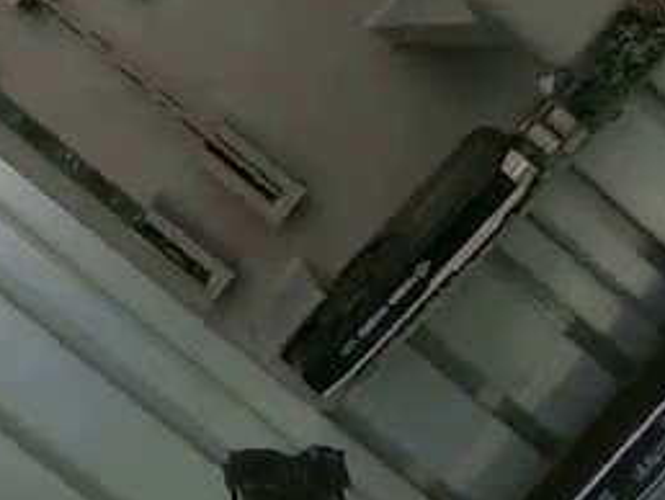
Tell me how far into the scene pixel (130, 289) sits, measured from the camera.
A) 36.0 cm
B) 14.3 cm
C) 57.3 cm
D) 22.7 cm
A)
what is distance of pixel (70, 76) to the camera
A) 67.3 cm
B) 33.5 cm
C) 95.3 cm
D) 47.5 cm
B)
What depth would a depth sensor at the camera report for pixel (421, 369)?
A) 170.1 cm
B) 38.3 cm
C) 103.5 cm
D) 62.9 cm
B)
Work out how far pixel (184, 106) is from the camera's viewpoint.
A) 22.0 cm
B) 34.2 cm
B)
Work out how far pixel (96, 181) is from the camera's viewpoint.
A) 34.3 cm
B) 69.4 cm
C) 16.9 cm
D) 140.7 cm
A)
